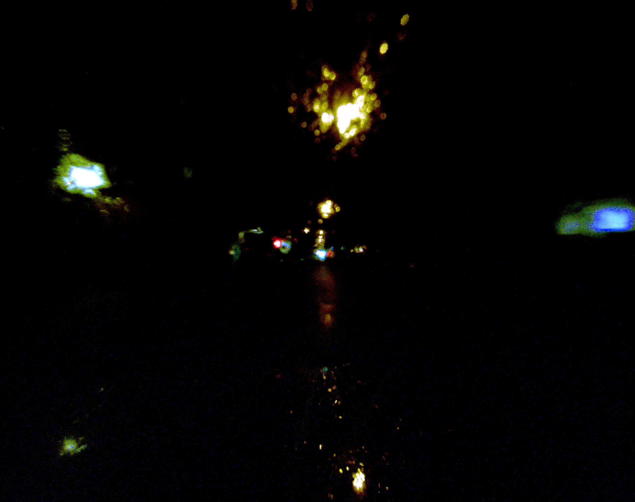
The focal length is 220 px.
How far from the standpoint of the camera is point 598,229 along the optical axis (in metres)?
7.88

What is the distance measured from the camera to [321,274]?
15623 mm

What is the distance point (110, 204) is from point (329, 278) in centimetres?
1834

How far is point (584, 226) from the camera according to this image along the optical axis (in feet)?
27.2

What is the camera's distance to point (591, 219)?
26.4 feet

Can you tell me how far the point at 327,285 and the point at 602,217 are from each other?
10.3 metres

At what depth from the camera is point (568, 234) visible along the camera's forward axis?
332 inches

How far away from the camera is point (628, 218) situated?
23.3 feet

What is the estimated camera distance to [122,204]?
1755 centimetres

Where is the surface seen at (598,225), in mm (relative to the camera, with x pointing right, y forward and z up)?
(9898, 7895, 982)

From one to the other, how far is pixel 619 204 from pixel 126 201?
26.8 meters

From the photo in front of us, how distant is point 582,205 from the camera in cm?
769

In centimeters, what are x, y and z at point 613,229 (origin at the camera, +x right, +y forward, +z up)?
(990, 749, 81)

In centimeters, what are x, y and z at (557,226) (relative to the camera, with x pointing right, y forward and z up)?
(905, 846, 104)

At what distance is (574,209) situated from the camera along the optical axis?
27.0 ft
